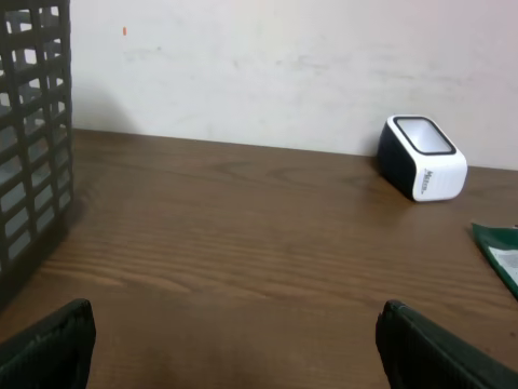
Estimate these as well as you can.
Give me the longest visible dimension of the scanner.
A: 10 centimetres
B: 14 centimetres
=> B
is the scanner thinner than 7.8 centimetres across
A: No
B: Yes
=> A
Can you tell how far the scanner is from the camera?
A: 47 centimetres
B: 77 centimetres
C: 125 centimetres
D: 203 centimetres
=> A
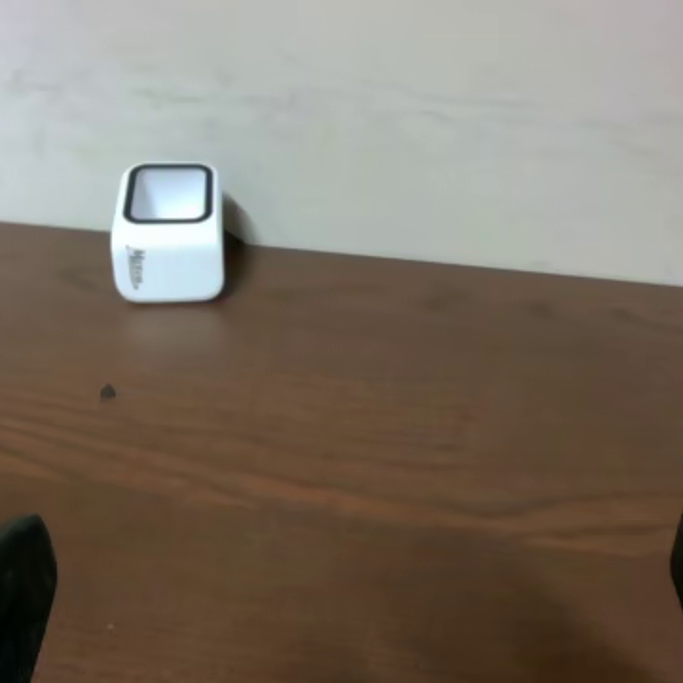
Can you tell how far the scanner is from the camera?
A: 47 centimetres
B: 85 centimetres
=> A
